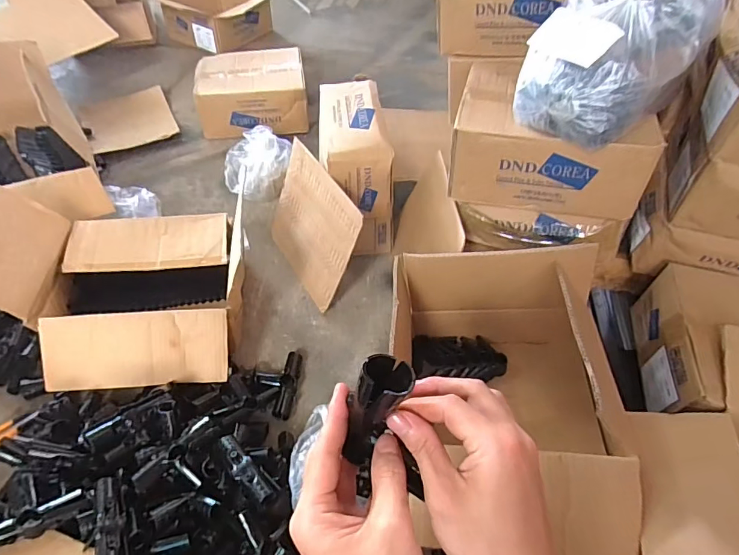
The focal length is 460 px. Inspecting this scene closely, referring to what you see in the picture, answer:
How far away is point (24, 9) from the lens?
1.604m

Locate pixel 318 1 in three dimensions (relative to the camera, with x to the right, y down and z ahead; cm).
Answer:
(-24.6, -133.6, 233.0)

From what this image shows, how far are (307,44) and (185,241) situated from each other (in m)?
1.389

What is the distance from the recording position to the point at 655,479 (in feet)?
1.940

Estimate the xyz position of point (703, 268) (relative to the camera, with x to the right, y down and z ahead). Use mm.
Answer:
(611, -14, 824)

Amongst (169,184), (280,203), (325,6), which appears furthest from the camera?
(325,6)

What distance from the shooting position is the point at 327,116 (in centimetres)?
105.6

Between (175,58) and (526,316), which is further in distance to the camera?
(175,58)

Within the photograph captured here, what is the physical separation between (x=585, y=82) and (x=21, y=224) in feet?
3.345

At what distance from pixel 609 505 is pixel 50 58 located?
6.713 ft

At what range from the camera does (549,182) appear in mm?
784

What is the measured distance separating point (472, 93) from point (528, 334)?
46.0 centimetres

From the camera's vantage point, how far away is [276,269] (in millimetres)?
1105

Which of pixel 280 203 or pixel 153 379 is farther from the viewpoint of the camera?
pixel 280 203

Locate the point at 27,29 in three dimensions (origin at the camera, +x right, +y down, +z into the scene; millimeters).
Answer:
(-1146, -824, 1609)

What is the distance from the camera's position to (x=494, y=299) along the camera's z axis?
2.641 feet

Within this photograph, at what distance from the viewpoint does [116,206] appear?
1.081 metres

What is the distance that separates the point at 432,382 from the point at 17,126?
1.331 m

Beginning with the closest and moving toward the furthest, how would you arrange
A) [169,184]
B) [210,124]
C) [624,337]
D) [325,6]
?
[624,337] < [169,184] < [210,124] < [325,6]

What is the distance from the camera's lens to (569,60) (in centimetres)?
67.5

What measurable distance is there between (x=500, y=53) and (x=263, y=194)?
659 mm

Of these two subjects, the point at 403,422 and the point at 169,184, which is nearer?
the point at 403,422

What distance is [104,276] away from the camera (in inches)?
36.93
